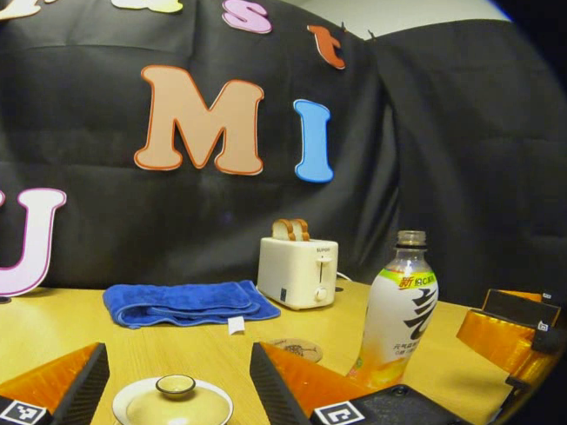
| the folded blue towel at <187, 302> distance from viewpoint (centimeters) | 48 |
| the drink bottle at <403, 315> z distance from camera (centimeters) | 18 |
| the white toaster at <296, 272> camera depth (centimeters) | 54 |
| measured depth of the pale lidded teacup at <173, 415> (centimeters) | 11 |
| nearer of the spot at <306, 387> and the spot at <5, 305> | spot at <306, 387> |
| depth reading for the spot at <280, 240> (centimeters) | 65 |
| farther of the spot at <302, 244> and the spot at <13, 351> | spot at <302, 244> |
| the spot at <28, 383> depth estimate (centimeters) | 5 |
